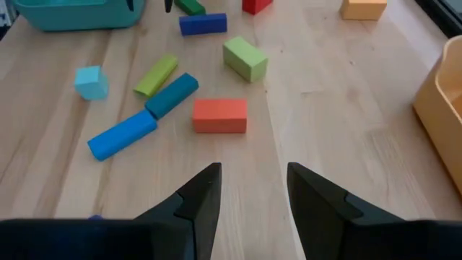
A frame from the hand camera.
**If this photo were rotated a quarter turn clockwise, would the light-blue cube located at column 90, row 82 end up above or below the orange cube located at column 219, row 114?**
above

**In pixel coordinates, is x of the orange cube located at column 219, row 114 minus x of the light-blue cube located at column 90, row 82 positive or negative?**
positive

